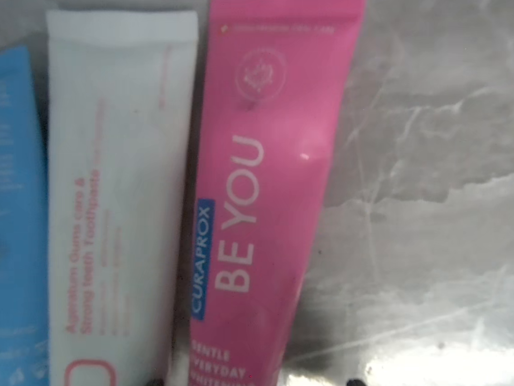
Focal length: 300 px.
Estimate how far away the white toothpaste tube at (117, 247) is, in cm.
8.8
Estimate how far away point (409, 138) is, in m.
0.093
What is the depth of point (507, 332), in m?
0.099
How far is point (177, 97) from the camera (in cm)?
9.0
